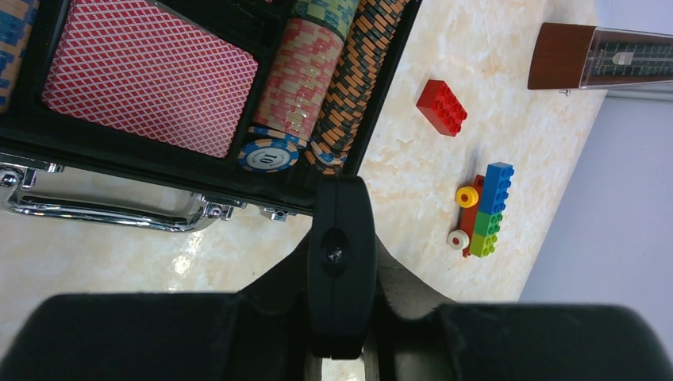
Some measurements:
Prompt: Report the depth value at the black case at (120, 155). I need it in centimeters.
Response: 16.2 centimeters.

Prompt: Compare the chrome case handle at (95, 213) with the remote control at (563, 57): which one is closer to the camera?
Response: The chrome case handle.

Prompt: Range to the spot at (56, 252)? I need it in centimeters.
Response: 18.7 centimeters.

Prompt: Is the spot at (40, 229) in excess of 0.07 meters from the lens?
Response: Yes.

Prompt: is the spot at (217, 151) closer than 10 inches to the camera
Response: Yes.

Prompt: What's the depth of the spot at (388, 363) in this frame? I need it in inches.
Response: 3.1 inches.

